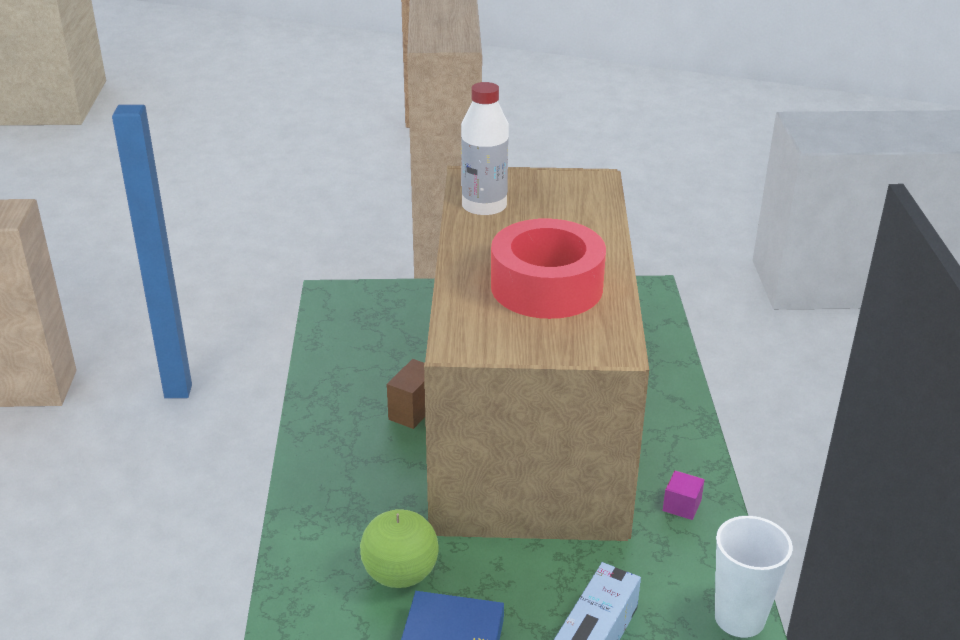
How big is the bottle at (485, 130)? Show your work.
True size ~ 14.9 cm
Opposite edges: (485, 82), (485, 214)
Size in pixels = 214 - 82 = 132 px
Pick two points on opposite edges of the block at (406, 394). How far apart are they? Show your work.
True size ~ 6.9 cm
Opposite edges: (406, 365), (406, 425)
Size in pixels = 425 - 365 = 60 px
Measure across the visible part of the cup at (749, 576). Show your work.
True size ~ 5.9 cm
Opposite edges: (716, 575), (782, 577)
Size in pixels = sqrt((782 - 716)**2 + (577 - 575)**2) = 66 px
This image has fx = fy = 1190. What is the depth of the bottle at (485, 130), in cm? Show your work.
Distance from the camera = focal length * true size / size in pixels = 1190 * 14.9 / 132 = 134.3 cm
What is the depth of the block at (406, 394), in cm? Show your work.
Distance from the camera = focal length * true size / size in pixels = 1190 * 6.9 / 60 = 136.8 cm
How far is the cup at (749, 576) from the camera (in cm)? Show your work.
Distance from the camera = focal length * true size / size in pixels = 1190 * 5.9 / 66 = 106.4 cm
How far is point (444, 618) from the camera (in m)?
1.107
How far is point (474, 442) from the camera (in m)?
1.157
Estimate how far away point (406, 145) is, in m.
3.934
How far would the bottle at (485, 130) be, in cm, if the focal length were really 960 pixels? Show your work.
Distance from the camera = focal length * true size / size in pixels = 960 * 14.9 / 132 = 108.4 cm
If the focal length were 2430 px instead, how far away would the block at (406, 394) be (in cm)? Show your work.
Distance from the camera = focal length * true size / size in pixels = 2430 * 6.9 / 60 = 279.4 cm
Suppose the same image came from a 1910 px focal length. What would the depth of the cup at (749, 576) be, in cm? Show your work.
Distance from the camera = focal length * true size / size in pixels = 1910 * 5.9 / 66 = 170.7 cm
